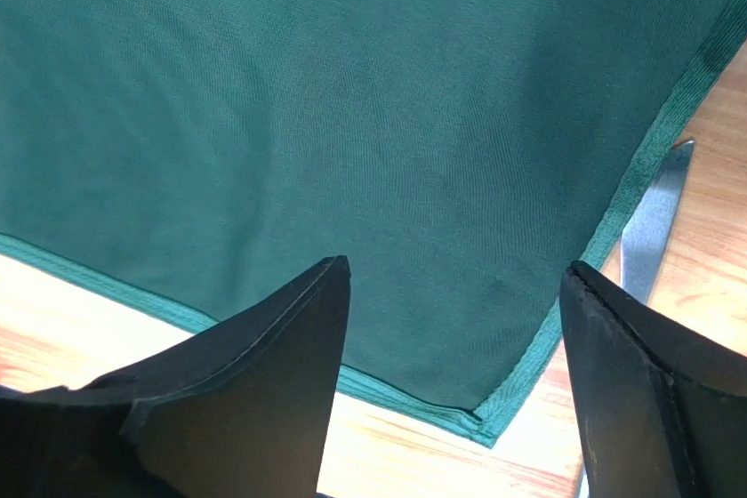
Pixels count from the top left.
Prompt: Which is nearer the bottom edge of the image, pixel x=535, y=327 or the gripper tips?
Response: pixel x=535, y=327

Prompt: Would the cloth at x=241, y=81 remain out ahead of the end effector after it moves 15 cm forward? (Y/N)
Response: N

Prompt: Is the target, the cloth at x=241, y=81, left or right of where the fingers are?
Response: left

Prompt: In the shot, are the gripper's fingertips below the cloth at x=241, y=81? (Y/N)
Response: Y

